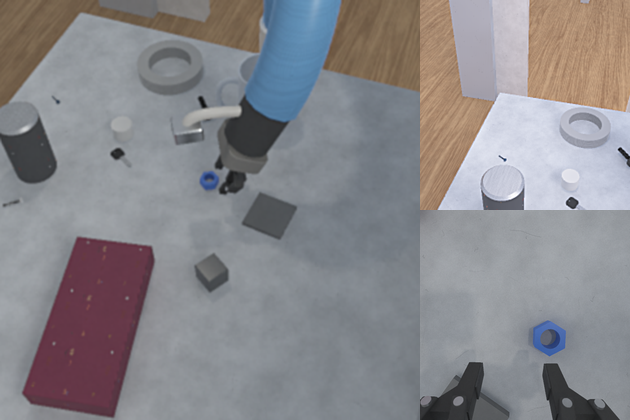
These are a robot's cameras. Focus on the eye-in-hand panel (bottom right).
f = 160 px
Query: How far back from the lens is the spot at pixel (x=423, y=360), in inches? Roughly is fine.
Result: 6 inches
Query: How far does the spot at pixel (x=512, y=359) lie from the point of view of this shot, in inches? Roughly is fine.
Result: 6 inches
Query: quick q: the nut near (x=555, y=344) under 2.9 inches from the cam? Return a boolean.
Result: false
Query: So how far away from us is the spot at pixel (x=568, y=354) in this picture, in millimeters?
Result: 151 millimeters
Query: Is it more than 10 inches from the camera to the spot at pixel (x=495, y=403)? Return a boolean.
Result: false
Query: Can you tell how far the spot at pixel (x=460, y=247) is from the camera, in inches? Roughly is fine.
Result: 6 inches
